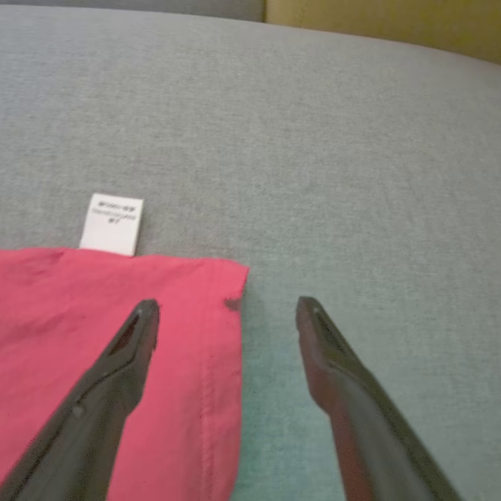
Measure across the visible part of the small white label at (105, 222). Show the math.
True span ≈ 2.9 cm
Edges: (85, 219), (139, 228)
Span in the image = √((139 - 85)² + (228 - 219)²) = 55 px
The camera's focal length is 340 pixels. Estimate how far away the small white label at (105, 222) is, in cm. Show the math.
Distance from the camera = focal length × true span / span in the image = 340 × 2.9 / 55 = 17.9 cm
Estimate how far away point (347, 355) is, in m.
0.083
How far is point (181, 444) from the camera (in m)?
0.139
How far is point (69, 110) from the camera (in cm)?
20.9
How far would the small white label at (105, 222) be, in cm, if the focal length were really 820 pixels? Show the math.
Distance from the camera = focal length × true span / span in the image = 820 × 2.9 / 55 = 43.2 cm
